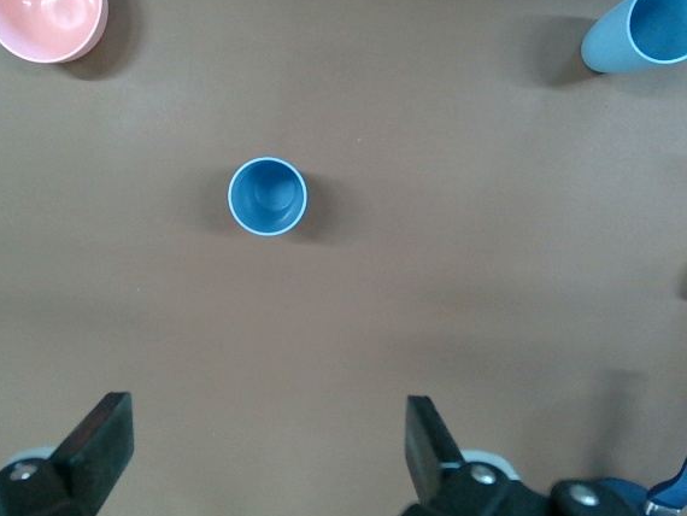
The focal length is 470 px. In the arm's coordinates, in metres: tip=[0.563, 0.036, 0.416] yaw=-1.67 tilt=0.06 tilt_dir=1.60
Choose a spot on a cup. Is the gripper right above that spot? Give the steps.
Cup: pixel (268, 189)
Spot straight below the gripper: (312, 243)
Offset right in the image ≈ -0.053 m
Offset up in the image ≈ 0.067 m
Image right, in the arm's axes = (cos(yaw), sin(yaw)) = (cos(-1.67), sin(-1.67)) = (-0.099, -0.995)
Image up, in the arm's axes = (-sin(yaw), cos(yaw)) = (0.995, -0.099)
Move = offset right × image right + offset up × image up = -0.053 × (-0.099, -0.995) + 0.067 × (0.995, -0.099) = (0.072, 0.046) m
Goal = tip + move = (0.563, 0.036) + (0.072, 0.046) = (0.635, 0.082) m
Distance to move = √(0.072² + 0.046²) = 0.085 m
Lined up (within 0.02 m)? 0.085 ≥ 0.02, so no
